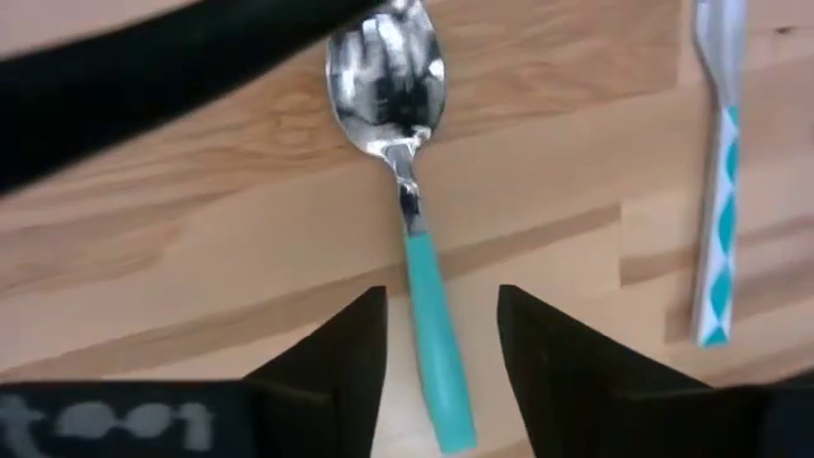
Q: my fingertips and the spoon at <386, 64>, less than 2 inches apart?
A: No
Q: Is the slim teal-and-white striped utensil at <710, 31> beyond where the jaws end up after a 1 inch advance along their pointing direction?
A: Yes
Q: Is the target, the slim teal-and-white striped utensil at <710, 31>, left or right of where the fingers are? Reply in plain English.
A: Horizontally, the slim teal-and-white striped utensil at <710, 31> is offset from the gripper to the right.
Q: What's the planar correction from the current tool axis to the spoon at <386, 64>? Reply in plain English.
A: To center the spoon at <386, 64> on the tool axis, the gripper moves 0.7 inches left and 2.4 inches up.
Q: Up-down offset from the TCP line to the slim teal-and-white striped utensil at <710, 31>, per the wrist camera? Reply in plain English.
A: The up/down move of the end effector in its own frame that lines it up with the slim teal-and-white striped utensil at <710, 31> is 3.0 inches up.
